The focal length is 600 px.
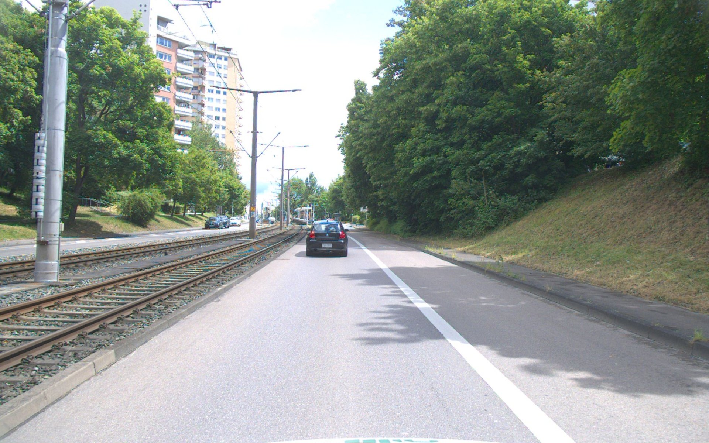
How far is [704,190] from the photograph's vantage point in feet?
56.9

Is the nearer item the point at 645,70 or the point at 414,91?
the point at 645,70

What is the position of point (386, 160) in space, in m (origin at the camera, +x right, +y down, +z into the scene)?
(2.02, -4.19, 45.61)

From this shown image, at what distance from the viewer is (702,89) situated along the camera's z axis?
1812 cm

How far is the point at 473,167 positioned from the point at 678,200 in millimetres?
14835

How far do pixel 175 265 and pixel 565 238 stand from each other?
12791 mm

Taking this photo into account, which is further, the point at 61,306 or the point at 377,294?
the point at 377,294

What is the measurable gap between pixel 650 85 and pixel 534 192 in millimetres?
12944

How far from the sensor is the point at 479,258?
71.8 feet

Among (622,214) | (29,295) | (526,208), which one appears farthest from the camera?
(526,208)

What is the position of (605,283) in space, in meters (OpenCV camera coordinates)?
(5.47, 1.39, 13.29)

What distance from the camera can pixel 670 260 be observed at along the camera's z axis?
1331cm

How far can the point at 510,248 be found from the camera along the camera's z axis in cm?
2335

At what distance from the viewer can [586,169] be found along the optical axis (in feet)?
106

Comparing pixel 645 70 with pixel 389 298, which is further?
pixel 645 70

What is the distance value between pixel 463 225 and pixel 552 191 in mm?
5273

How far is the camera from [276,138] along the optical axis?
42.7 meters

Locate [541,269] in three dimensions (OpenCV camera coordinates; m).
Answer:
(5.26, 1.43, 17.35)

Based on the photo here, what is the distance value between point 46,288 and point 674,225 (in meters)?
15.1

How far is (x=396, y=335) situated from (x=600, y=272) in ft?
27.0

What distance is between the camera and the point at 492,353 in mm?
7005

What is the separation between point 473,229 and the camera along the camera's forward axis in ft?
106

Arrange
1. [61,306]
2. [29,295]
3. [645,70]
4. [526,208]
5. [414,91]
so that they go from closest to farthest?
[61,306] < [29,295] < [645,70] < [526,208] < [414,91]
